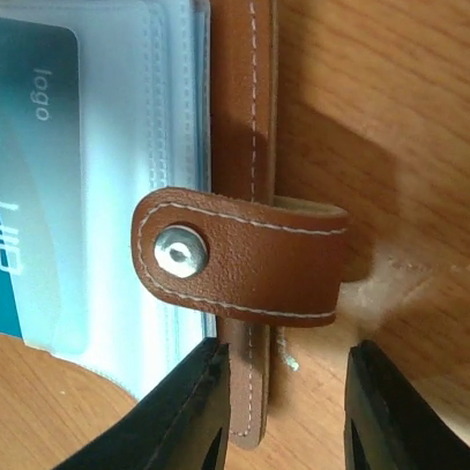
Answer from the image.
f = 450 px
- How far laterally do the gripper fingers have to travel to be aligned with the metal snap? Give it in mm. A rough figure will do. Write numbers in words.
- twenty millimetres left
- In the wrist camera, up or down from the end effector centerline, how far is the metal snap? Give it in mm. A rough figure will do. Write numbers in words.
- thirty millimetres up
